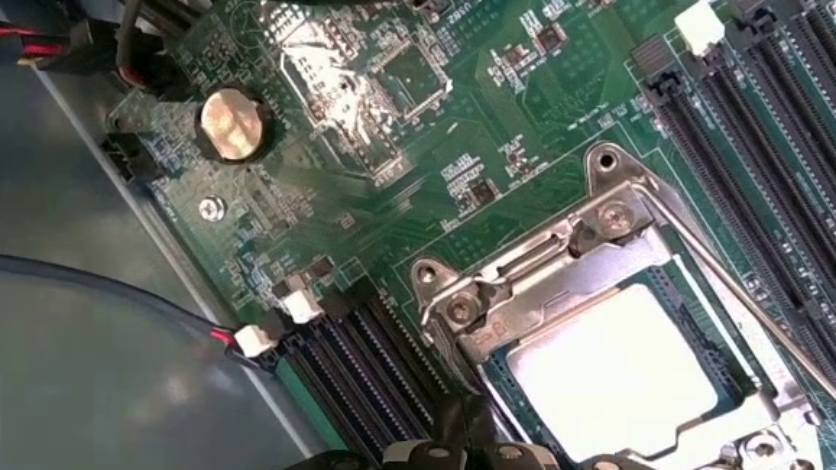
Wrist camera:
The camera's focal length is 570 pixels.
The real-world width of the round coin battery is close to 21 millimeters.
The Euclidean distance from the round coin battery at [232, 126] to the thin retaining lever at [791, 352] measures 148 millimeters.
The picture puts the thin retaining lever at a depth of 114 millimeters.
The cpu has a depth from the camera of 146 millimeters.
